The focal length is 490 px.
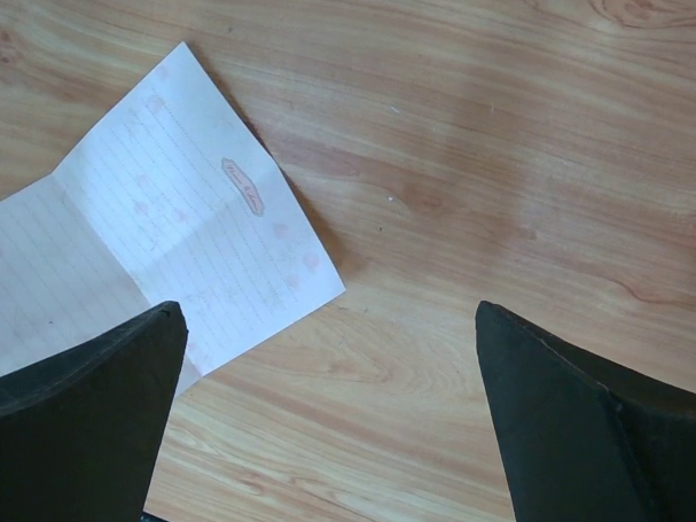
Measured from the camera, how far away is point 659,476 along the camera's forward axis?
0.219ft

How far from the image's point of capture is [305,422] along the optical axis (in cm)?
28.4

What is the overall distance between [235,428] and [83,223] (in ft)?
0.487

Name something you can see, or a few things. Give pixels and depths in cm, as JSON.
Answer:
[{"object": "letter", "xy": [114, 258], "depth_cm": 27.3}]

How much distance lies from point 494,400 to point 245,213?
158 mm

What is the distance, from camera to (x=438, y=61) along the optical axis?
21.1 centimetres

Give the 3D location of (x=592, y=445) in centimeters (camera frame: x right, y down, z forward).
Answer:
(4.1, 3.1, 8.4)

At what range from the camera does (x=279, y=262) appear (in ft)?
0.796

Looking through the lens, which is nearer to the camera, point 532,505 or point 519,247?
point 532,505

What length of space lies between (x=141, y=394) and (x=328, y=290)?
126mm

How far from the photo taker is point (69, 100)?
0.809 feet

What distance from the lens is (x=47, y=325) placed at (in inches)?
9.95

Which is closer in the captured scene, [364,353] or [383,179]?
[383,179]

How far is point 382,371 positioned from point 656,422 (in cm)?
20.2

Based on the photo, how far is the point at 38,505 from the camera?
7.5 centimetres

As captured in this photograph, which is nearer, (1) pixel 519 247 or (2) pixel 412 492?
(1) pixel 519 247

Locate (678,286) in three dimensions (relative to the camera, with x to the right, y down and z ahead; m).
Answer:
(0.147, 0.011, 0.223)

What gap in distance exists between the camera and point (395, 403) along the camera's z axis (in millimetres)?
269
